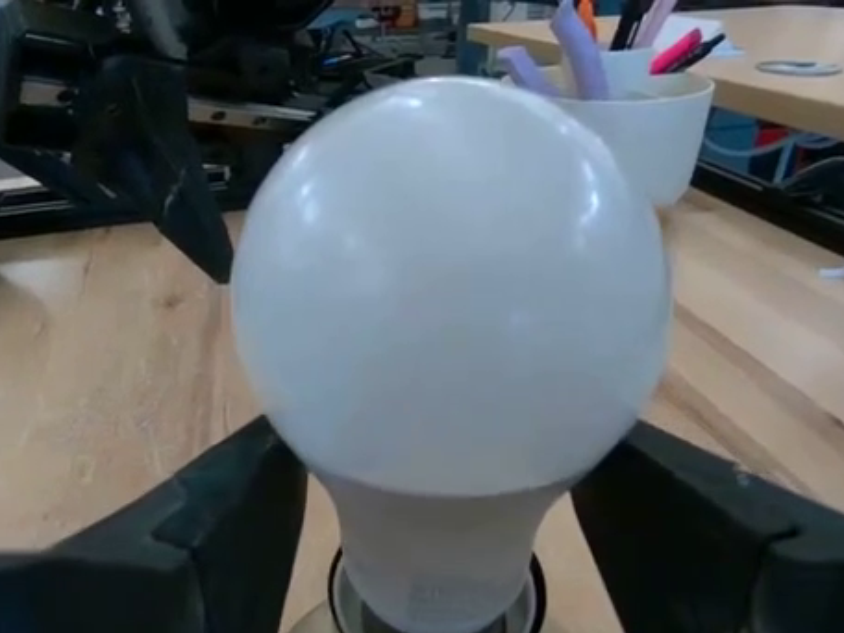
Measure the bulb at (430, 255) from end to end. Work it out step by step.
Actual size ≈ 5.4 cm
Edges: (353, 102), (554, 500)
Apparent size = √((554 − 353)² + (500 − 102)²) = 446 px
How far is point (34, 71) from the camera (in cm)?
20.4
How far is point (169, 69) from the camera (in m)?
0.214
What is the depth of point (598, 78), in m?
0.389
